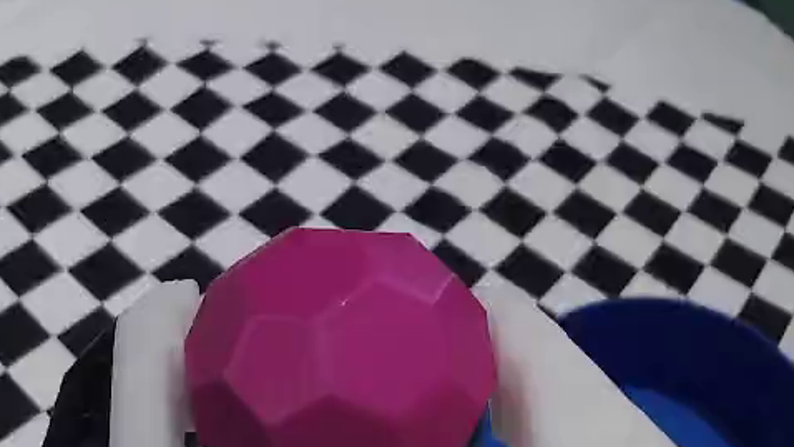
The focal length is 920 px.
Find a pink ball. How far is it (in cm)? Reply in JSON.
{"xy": [343, 366], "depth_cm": 9.1}
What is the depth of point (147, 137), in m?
0.334
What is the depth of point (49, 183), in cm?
30.9
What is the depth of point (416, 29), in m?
0.404
